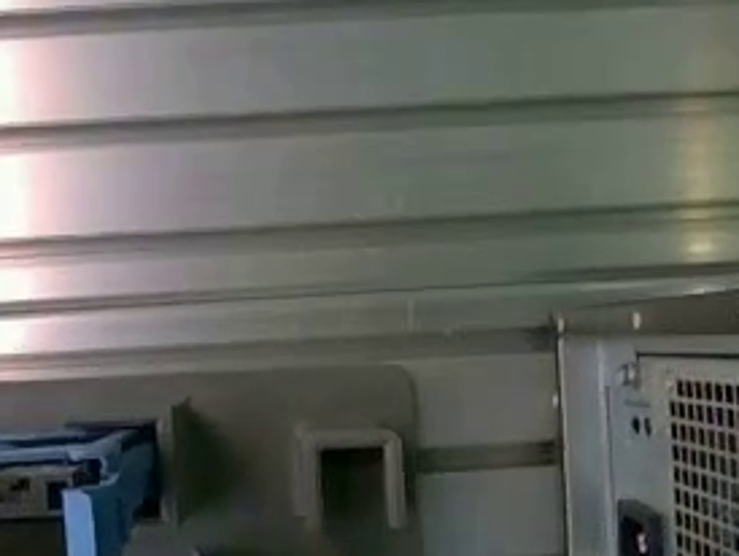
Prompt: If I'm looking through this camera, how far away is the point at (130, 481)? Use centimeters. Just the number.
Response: 25.6

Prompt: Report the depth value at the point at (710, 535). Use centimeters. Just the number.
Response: 28.4

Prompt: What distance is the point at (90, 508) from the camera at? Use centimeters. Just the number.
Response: 19.7

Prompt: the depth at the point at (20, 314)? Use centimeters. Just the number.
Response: 35.7

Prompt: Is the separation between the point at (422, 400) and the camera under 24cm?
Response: no

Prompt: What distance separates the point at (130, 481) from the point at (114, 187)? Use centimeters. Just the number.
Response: 13.8

